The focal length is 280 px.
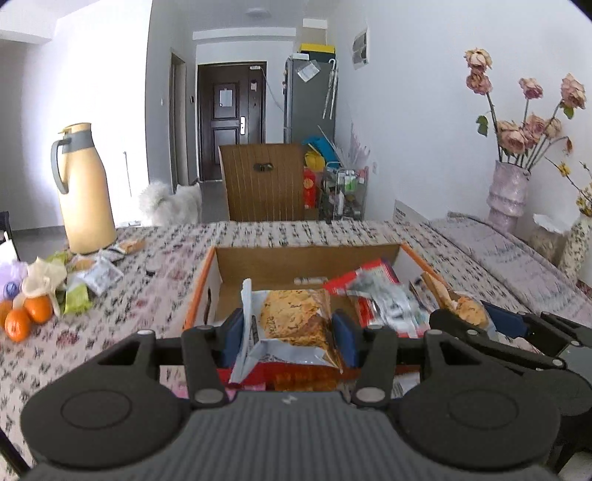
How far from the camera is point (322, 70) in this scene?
2605mm

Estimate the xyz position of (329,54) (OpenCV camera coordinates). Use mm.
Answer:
(443, -2221, 2595)

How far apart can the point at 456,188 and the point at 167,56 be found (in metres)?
3.335

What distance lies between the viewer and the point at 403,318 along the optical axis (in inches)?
10.34

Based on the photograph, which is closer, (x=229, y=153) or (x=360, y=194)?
(x=229, y=153)

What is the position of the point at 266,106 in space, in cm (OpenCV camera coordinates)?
(-41.8, -238.6, 424.2)

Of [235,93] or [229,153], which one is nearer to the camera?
[229,153]

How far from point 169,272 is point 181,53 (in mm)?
3984

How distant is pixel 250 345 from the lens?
0.127 m

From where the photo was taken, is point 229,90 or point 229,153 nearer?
point 229,153

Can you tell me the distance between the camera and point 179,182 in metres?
3.656

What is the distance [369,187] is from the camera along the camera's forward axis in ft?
6.778

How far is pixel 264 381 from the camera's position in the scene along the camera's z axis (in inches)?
10.05

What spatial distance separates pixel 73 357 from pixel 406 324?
419 mm

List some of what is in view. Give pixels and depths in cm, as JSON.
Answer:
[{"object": "wooden chair", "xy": [264, 181], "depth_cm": 121.5}, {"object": "red cardboard box", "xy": [202, 292], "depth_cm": 32.7}, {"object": "yellow thermos jug", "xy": [87, 190], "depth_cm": 49.7}]

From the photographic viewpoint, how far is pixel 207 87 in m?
3.953

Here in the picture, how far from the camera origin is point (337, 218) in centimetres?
221.3

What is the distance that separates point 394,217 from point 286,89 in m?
2.060
